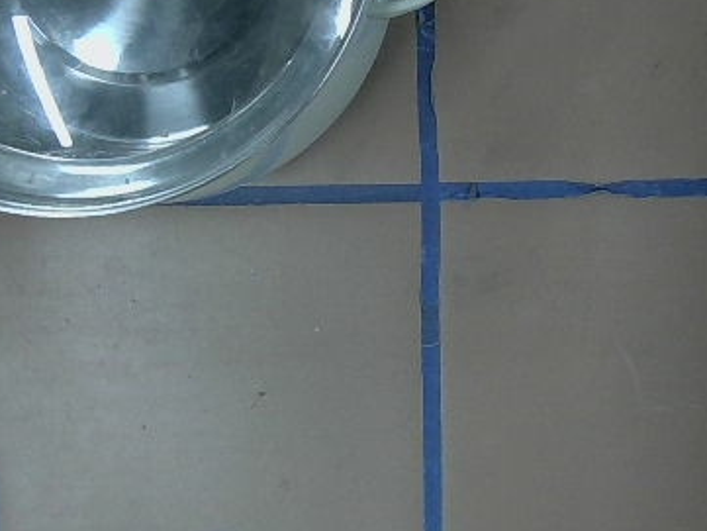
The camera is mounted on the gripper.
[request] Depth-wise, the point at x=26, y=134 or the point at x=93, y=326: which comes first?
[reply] the point at x=26, y=134
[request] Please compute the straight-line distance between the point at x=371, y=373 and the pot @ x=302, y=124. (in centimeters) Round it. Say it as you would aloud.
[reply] seventeen centimetres
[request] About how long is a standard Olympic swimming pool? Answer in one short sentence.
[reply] A standard Olympic swimming pool is 50 metres long.
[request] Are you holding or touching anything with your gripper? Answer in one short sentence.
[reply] No gripper is visible in the photo, so I can't see it holding or touching anything.
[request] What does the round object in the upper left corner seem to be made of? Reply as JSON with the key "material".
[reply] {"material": "metal"}
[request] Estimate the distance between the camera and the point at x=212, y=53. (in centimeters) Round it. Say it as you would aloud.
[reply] forty-four centimetres
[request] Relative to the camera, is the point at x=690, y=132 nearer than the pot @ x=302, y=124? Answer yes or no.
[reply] no
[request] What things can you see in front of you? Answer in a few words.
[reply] A shiny metal pot or bowl, blue tape, a grey-brown surface
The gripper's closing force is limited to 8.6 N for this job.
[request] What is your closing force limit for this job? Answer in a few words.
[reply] 8.6 N
